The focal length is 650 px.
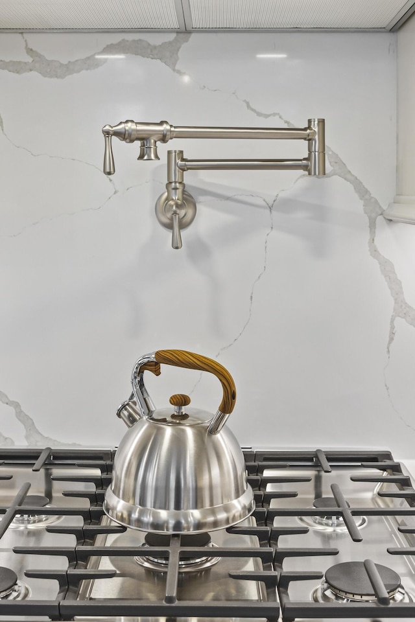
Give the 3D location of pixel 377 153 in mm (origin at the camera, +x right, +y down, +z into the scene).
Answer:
(332, -307, 1276)

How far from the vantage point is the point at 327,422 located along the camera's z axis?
1346 millimetres

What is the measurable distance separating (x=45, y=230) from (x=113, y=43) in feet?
1.27

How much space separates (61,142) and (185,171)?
0.88 feet

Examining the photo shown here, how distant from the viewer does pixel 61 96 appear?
1277 millimetres

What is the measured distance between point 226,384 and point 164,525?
0.69ft

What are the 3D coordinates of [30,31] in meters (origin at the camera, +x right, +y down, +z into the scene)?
(-0.34, -0.54, 1.26)

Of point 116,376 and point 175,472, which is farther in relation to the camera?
point 116,376

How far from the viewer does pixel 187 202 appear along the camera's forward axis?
50.6 inches

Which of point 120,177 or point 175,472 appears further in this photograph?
point 120,177

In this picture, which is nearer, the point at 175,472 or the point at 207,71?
the point at 175,472

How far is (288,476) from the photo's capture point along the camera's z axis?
1215 millimetres

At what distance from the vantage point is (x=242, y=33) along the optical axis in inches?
49.6

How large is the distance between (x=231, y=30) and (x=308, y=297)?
541 millimetres

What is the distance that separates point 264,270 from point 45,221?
451 mm

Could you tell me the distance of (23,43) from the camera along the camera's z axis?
1271 mm

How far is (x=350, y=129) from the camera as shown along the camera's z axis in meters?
1.27

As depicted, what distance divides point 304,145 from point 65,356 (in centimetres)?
64

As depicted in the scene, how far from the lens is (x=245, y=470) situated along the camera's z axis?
1.01 metres

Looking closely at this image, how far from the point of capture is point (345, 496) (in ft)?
3.96

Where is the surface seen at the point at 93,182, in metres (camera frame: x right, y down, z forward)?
(-0.23, -0.26, 1.30)
